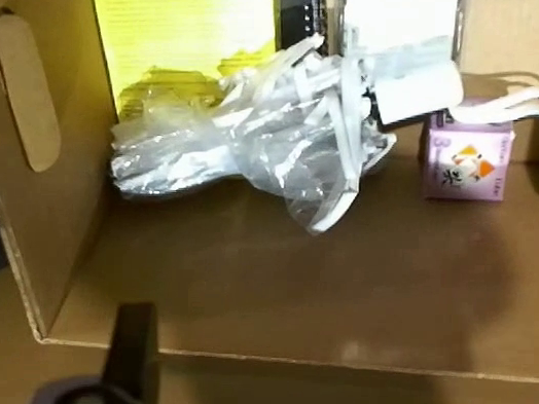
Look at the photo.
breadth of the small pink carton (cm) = 6.4
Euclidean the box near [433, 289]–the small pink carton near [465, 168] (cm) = 11.7
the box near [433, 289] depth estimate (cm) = 54.4
